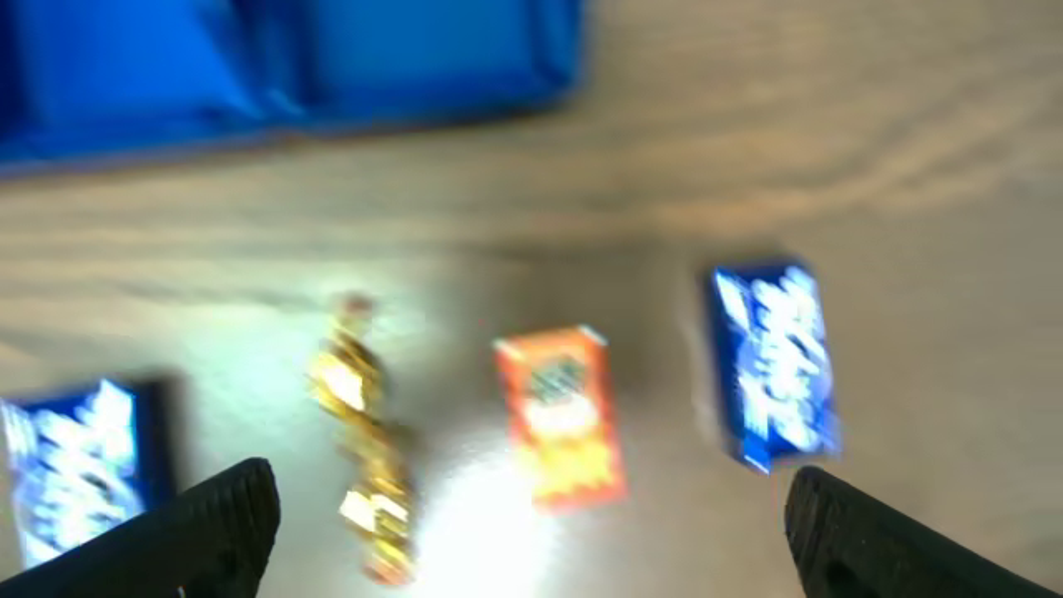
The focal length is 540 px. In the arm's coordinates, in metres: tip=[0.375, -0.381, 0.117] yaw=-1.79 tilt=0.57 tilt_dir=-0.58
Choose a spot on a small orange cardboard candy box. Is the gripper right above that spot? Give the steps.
Small orange cardboard candy box: pixel (552, 362)
Going straight down, the gripper lands at: (471, 406)
Offset right in the picture: about 0.029 m
Offset up in the picture: about 0.019 m
Picture right, in the arm's axes = (cos(yaw), sin(yaw)) = (cos(-1.79), sin(-1.79)) = (-0.217, -0.976)
Picture up, in the arm's axes = (-sin(yaw), cos(yaw)) = (0.976, -0.217)
Move = offset right * picture right + offset up * picture up = 0.029 * (-0.217, -0.976) + 0.019 * (0.976, -0.217) = (0.012, -0.032) m
New position = tip + move = (0.375, -0.381) + (0.012, -0.032) = (0.387, -0.413) m
Distance to move = sqrt(0.012^2 + (-0.032)^2) = 0.034 m
Lined up (within 0.02 m)? 0.034 >= 0.02, so no
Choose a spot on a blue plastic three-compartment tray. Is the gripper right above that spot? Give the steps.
Blue plastic three-compartment tray: pixel (135, 73)
Going straight down, the gripper lands at: (471, 406)
Offset right in the picture: about -0.130 m
Offset up in the picture: about 0.124 m
Picture right, in the arm's axes = (cos(yaw), sin(yaw)) = (cos(-1.79), sin(-1.79)) = (-0.217, -0.976)
Picture up, in the arm's axes = (-sin(yaw), cos(yaw)) = (0.976, -0.217)
Move = offset right * picture right + offset up * picture up = -0.130 * (-0.217, -0.976) + 0.124 * (0.976, -0.217) = (0.149, 0.100) m
New position = tip + move = (0.375, -0.381) + (0.149, 0.100) = (0.524, -0.281) m
Distance to move = sqrt(0.149^2 + 0.100^2) = 0.179 m
Lined up (within 0.02 m)? 0.179 >= 0.02, so no
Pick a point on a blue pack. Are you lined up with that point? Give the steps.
Blue pack: pixel (766, 313)
Going straight down, the gripper lands at: (471, 406)
Offset right in the picture: about 0.110 m
Offset up in the picture: about 0.039 m
Picture right, in the arm's axes = (cos(yaw), sin(yaw)) = (cos(-1.79), sin(-1.79)) = (-0.217, -0.976)
Picture up, in the arm's axes = (-sin(yaw), cos(yaw)) = (0.976, -0.217)
Move = offset right * picture right + offset up * picture up = 0.110 * (-0.217, -0.976) + 0.039 * (0.976, -0.217) = (0.014, -0.116) m
New position = tip + move = (0.375, -0.381) + (0.014, -0.116) = (0.389, -0.497) m
Distance to move = sqrt(0.014^2 + (-0.116)^2) = 0.117 m
Lined up (within 0.02 m)? 0.117 >= 0.02, so no
